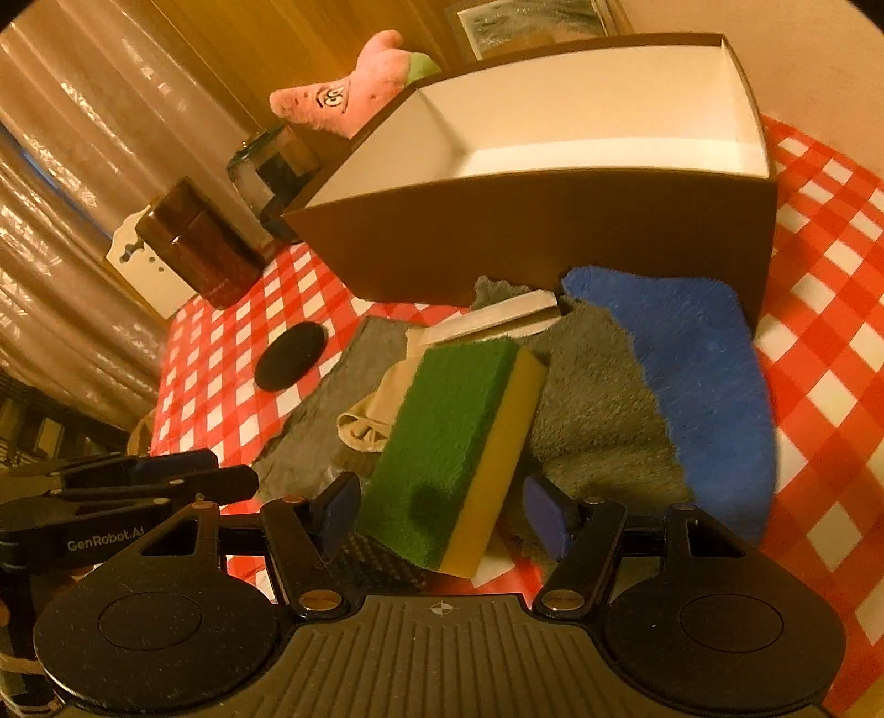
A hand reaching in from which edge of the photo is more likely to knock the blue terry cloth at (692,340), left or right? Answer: right
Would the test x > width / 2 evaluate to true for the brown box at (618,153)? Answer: yes
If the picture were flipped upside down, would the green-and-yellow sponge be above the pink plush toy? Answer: yes
